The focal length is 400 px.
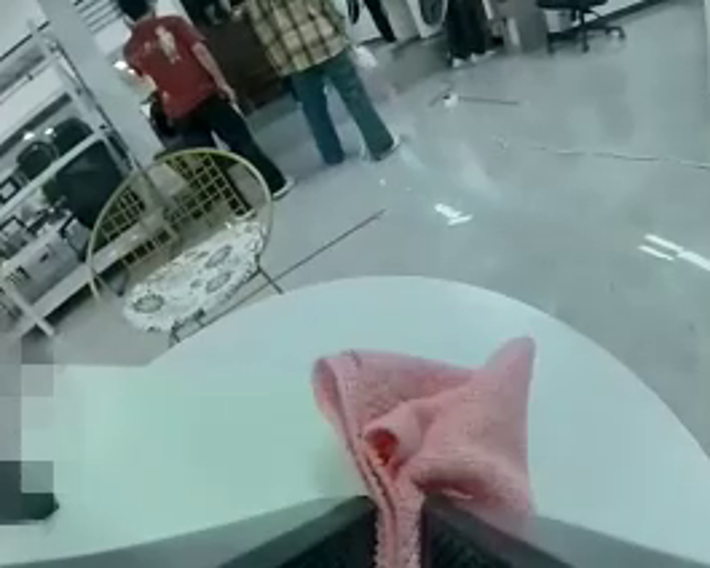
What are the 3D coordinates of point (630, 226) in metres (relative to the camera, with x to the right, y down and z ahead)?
(0.872, -0.191, 1.110)

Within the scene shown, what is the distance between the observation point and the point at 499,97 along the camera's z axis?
248.8 centimetres

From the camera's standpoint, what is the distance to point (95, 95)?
2810 mm

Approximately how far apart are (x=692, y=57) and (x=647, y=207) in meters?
1.798

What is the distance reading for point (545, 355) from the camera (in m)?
0.198

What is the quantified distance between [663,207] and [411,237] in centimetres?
94.6

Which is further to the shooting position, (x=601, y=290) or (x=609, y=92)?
(x=609, y=92)

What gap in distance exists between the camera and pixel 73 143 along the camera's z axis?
2.616 meters

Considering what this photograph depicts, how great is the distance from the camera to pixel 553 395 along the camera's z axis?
0.587 ft

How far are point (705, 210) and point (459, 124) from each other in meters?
1.640

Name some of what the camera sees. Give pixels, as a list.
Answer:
- cloth (427, 443)

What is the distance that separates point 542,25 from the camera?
119.22 inches

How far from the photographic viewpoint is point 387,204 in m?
1.952

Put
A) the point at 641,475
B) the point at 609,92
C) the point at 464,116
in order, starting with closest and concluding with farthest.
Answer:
the point at 641,475 < the point at 609,92 < the point at 464,116

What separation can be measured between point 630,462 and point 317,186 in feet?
8.425

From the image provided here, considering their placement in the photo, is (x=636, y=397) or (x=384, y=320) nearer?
(x=636, y=397)

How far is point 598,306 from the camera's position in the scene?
3.146 ft

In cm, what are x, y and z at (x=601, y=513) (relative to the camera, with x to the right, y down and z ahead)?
(9.6, 9.1, 12.9)
